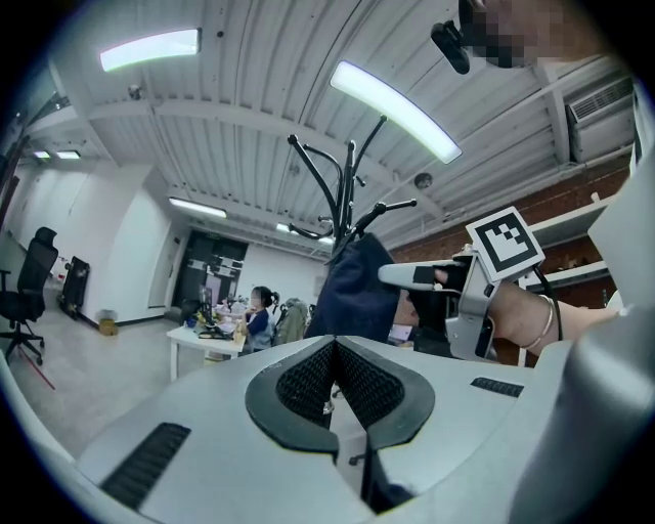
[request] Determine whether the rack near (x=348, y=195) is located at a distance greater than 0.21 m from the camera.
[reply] yes
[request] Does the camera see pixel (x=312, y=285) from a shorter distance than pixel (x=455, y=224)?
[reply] no
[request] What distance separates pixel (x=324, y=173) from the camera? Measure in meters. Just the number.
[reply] 2.02
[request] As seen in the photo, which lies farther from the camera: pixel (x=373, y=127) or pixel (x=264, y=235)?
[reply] pixel (x=264, y=235)
